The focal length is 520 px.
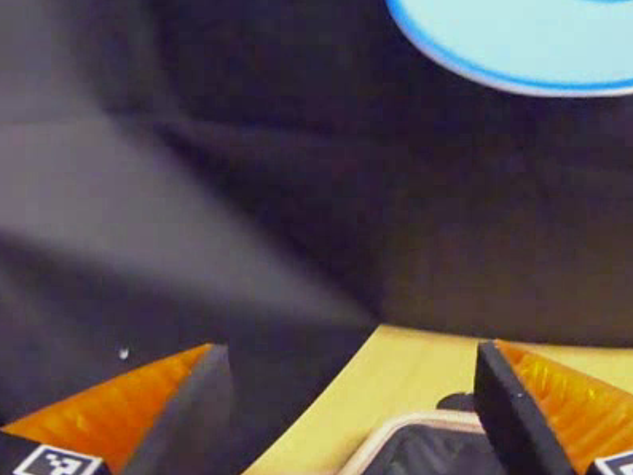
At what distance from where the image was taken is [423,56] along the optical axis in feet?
1.002

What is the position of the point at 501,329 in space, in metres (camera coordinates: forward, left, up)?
(0.456, -0.170, -0.105)

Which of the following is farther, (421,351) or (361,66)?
(421,351)

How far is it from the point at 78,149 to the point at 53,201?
6.0 cm

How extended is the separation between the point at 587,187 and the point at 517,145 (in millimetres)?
63

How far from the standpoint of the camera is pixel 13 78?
1.246 ft

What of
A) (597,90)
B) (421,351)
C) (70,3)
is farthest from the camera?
(421,351)

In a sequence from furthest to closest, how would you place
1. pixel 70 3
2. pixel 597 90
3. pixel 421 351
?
1. pixel 421 351
2. pixel 70 3
3. pixel 597 90

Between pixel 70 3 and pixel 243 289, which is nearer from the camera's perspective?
pixel 70 3

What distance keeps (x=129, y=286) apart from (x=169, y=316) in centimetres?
5.1

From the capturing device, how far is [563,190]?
0.332 m

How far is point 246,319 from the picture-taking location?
49.7 centimetres

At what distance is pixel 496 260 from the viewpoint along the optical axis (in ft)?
1.301

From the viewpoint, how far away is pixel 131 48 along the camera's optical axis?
15.07 inches

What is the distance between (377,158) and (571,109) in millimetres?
147

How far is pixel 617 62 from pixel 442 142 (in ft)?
0.449

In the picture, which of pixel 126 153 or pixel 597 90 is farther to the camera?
pixel 126 153

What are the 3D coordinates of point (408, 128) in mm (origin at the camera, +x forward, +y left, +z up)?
(346, -65, 86)

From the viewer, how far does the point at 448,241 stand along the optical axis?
1.310ft

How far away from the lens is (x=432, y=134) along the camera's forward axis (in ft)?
1.122

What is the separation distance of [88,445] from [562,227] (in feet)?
1.151

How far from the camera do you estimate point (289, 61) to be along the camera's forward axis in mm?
344

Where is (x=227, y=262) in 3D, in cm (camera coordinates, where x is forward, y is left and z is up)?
(47.1, 8.2, -2.8)
